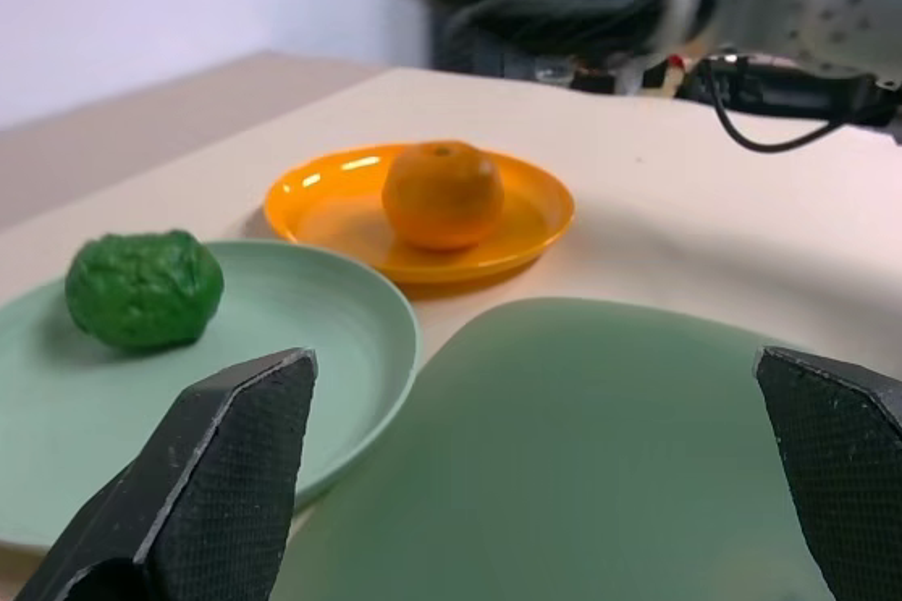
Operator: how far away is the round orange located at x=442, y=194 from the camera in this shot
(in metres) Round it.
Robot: 0.36m
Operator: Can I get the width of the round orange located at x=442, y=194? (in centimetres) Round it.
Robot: 7cm
